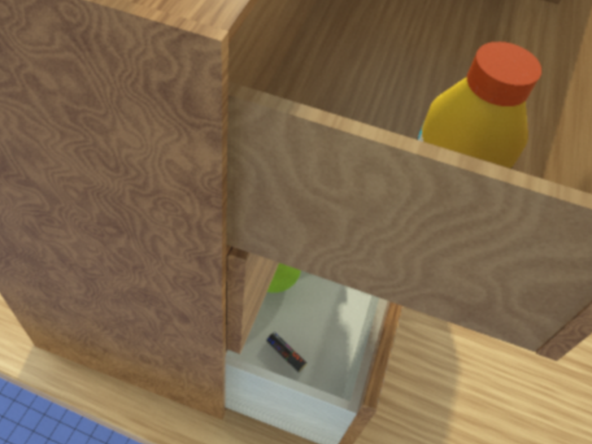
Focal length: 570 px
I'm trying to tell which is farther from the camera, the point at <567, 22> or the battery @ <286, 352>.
battery @ <286, 352>
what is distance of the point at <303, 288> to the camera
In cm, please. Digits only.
68.5
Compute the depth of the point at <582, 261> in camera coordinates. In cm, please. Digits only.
25.6
